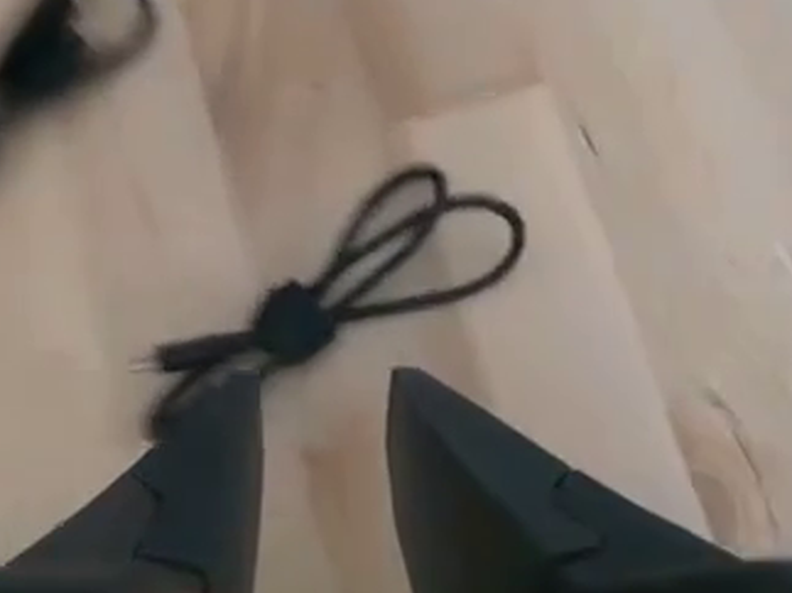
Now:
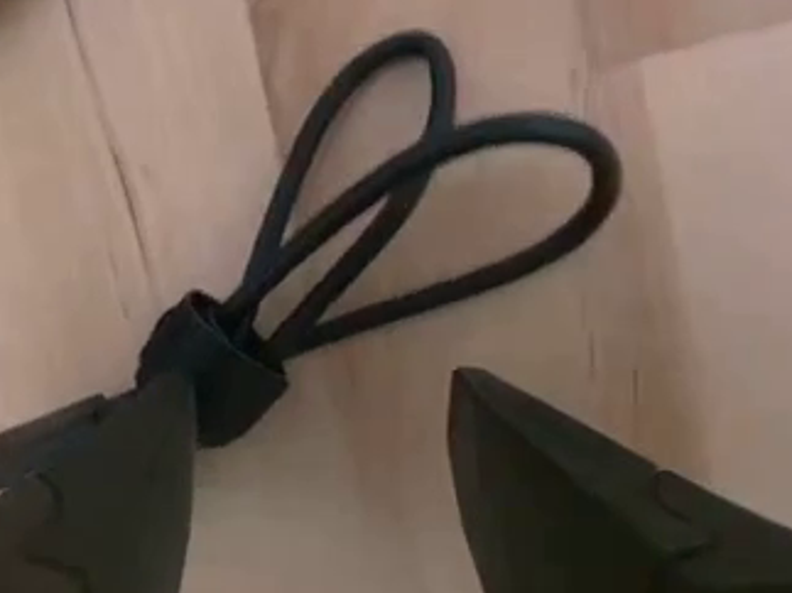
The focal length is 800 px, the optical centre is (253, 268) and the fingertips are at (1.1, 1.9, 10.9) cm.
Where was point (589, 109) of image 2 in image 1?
[388, 150]
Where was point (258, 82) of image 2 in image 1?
[219, 152]
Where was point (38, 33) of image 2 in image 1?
[88, 127]
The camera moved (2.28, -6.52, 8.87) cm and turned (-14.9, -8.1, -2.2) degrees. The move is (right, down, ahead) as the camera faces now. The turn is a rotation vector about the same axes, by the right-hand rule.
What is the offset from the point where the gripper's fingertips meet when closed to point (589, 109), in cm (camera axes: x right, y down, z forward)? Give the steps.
In image 1: (388, 150)
Lens distortion: small
Corrected for the turn = (388, 150) rotated by (14.9, 8.1, 2.2) degrees = (534, -77)
Disparity in y = -77 − 109 = -186 px
Pixels from centre = -77 − 268 = -345 px
Depth = (focal length × move down − pixels from centre × move ahead) ÷ disparity = (800 × (-6.52) − (-345) × 8.87) ÷ (-186) = (-5216 − (-3060.15)) ÷ (-186) = -2155.85 ÷ (-186) = 11.6 cm
Right of the camera = (x − centre x) × depth ÷ focal length = (589 − 253) × 11.6 ÷ 800 = 4.9 cm
Down from the camera = (y − centre y) × depth ÷ focal length = (109 − 268) × 11.6 ÷ 800 = -2.3 cm
Offset = (right, down, depth) − fingertips = (4.9, -2.3, 11.6) − (1.1, 1.9, 10.9) = (3.8, -4.2, 0.7) cm
Between the fingers? no
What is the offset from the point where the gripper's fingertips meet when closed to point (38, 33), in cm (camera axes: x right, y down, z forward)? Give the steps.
In image 1: (88, 127)
Lens distortion: small
Corrected for the turn = (88, 127) rotated by (14.9, 8.1, 2.2) degrees = (205, -103)
Disparity in x = 205 − 38 = 167 px
Pixels from centre = 205 − 253 = -48 px
Depth = (focal length × move right − pixels from centre × move ahead) ÷ disparity = (800 × 2.28 − (-48) × 8.87) ÷ 167 = (1824 − (-425.76)) ÷ 167 = 2249.76 ÷ 167 = 13.5 cm
Right of the camera = (x − centre x) × depth ÷ focal length = (38 − 253) × 13.5 ÷ 800 = -3.6 cm
Down from the camera = (y − centre y) × depth ÷ focal length = (33 − 268) × 13.5 ÷ 800 = -4.0 cm
Offset = (right, down, depth) − fingertips = (-3.6, -4.0, 13.5) − (1.1, 1.9, 10.9) = (-4.7, -5.9, 2.6) cm
Between the fingers? no
